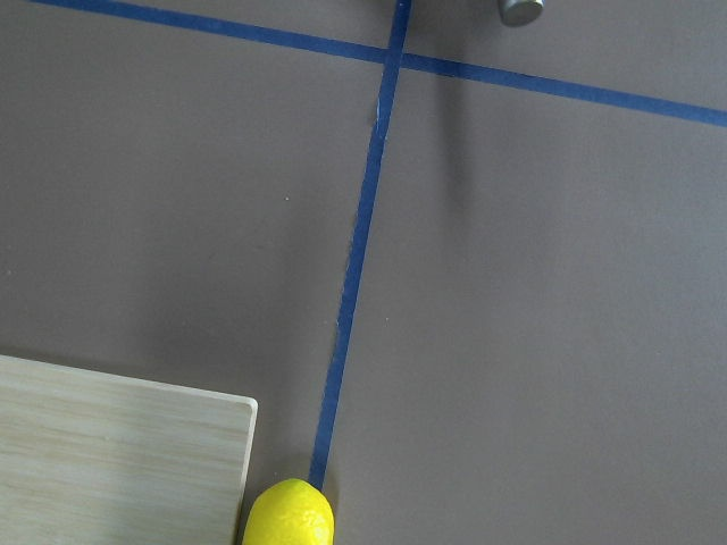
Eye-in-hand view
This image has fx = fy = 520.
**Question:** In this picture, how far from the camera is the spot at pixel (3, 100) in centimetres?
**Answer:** 34.6

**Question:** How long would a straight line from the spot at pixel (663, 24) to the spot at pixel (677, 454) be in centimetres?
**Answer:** 29.0

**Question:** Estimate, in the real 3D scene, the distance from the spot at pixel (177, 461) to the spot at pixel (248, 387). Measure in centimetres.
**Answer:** 6.1

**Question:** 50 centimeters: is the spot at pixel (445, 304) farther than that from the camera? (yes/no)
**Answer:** no

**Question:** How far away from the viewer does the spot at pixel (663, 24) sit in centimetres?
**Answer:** 35.5

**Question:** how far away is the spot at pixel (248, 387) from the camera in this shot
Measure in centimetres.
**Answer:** 34.1

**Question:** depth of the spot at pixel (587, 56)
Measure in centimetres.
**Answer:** 35.4

